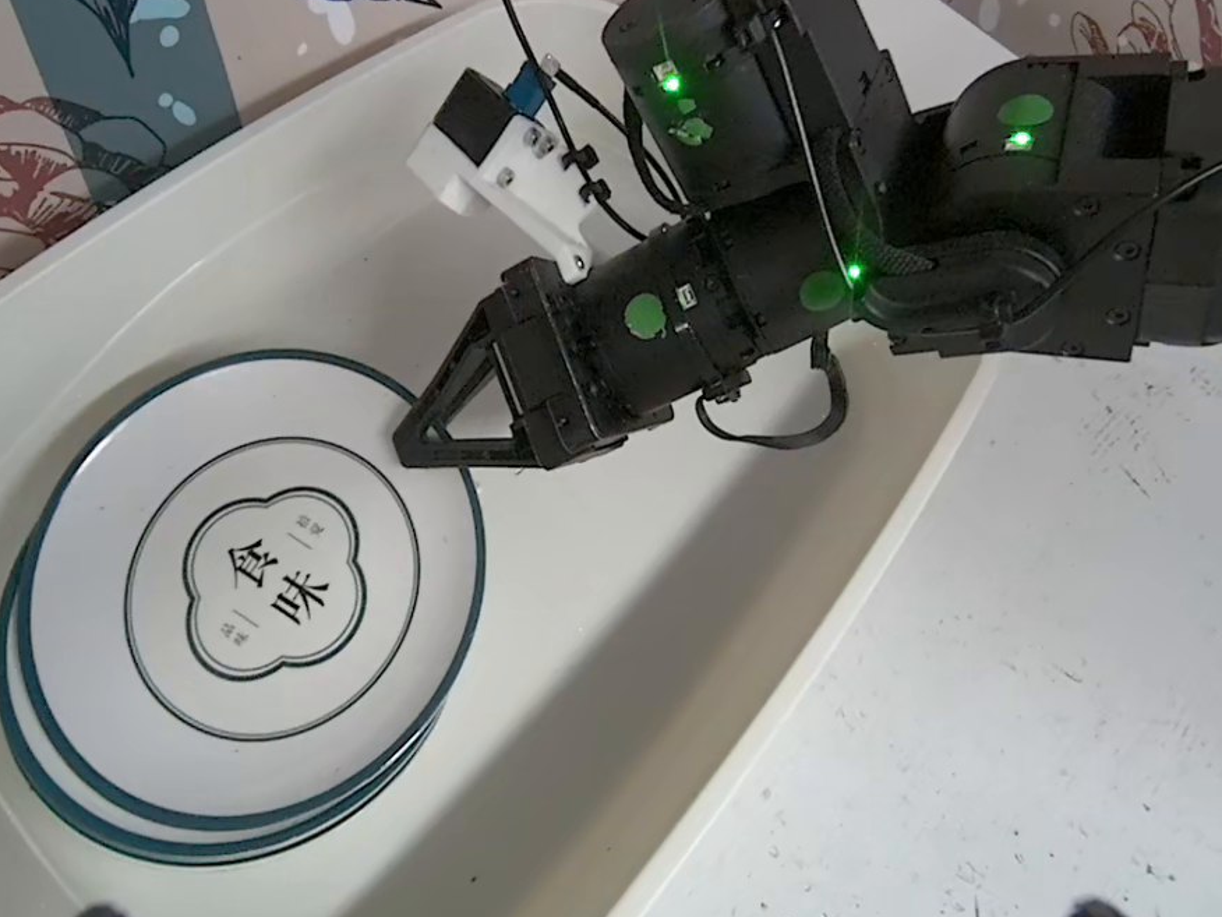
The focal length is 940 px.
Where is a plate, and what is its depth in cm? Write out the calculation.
Location: (257, 577)
Edges: (250, 355), (250, 826)
Apparent size = 826 - 355 = 471 px
Actual size ≈ 20.1 cm
Depth = focal length · actual size / apparent size = 940 · 20.1 / 471 = 40.1 cm
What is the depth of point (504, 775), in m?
0.390
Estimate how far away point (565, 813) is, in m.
0.386
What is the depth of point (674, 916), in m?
0.374
